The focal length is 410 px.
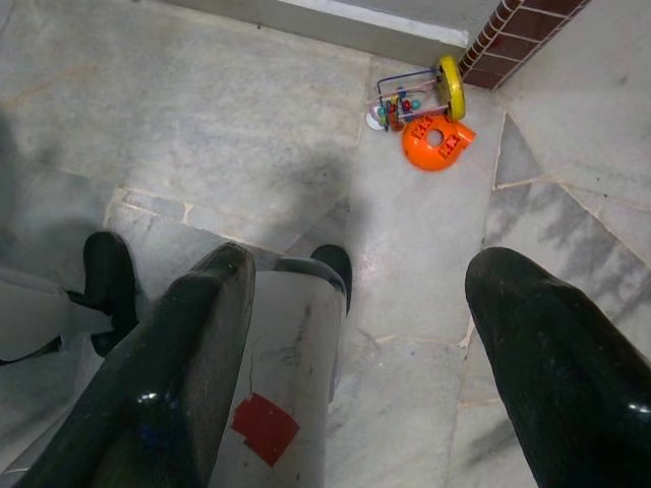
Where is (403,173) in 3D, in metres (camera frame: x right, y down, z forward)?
(0.120, -0.100, 0.637)

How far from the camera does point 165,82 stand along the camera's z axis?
0.65m

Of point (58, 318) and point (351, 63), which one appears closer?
point (58, 318)

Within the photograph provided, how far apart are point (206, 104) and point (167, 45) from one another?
4.45 inches

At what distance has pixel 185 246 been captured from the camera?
0.65 metres

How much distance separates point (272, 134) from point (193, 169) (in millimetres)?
135

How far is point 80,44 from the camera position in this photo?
0.66 metres

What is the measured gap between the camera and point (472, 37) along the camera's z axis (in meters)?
0.54

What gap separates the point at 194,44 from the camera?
648mm

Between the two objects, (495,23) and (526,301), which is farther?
(495,23)

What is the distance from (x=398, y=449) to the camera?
25.32 inches

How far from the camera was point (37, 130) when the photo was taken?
661 millimetres

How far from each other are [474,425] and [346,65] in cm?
59.2

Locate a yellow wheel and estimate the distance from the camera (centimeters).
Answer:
(452, 89), 54.3 centimeters

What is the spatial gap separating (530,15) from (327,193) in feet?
1.12

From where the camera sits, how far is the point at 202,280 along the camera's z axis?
0.07 m

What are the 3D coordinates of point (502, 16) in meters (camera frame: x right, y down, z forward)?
(0.192, -0.239, 0.446)

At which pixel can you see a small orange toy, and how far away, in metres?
[435, 141], 0.620 metres

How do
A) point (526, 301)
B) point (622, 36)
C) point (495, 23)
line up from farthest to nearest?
point (622, 36), point (495, 23), point (526, 301)
